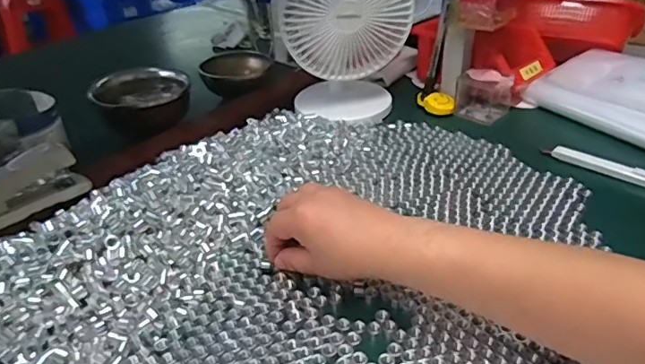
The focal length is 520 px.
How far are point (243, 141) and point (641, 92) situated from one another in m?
0.49

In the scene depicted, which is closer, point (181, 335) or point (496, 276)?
point (496, 276)

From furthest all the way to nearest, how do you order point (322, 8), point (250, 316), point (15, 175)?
1. point (322, 8)
2. point (15, 175)
3. point (250, 316)

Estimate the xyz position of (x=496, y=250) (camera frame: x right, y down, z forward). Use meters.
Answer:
(0.114, 0.045, 0.336)

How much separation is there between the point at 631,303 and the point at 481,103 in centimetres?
49.5

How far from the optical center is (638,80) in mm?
662

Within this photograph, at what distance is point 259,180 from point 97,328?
22.5 cm

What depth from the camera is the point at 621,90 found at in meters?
0.66

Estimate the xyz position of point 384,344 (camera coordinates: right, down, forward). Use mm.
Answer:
(47, 121, 381)

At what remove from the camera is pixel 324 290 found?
43.3 centimetres

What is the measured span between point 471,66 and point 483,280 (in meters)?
0.45

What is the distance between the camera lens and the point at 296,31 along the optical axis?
640mm

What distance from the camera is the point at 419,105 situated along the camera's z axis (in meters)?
0.73

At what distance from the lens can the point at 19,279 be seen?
1.316ft

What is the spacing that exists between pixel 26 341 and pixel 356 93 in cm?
51.4

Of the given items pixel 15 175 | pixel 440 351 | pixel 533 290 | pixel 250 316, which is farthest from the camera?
pixel 15 175

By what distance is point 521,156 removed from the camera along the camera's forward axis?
60.2cm

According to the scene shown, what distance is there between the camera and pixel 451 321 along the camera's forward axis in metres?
0.39

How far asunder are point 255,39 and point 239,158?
0.43m

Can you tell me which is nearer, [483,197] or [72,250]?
[72,250]

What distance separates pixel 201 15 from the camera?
1.25 meters

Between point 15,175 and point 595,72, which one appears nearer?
point 15,175

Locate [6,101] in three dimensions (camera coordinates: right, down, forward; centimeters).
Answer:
(-36.7, -9.3, 61.7)
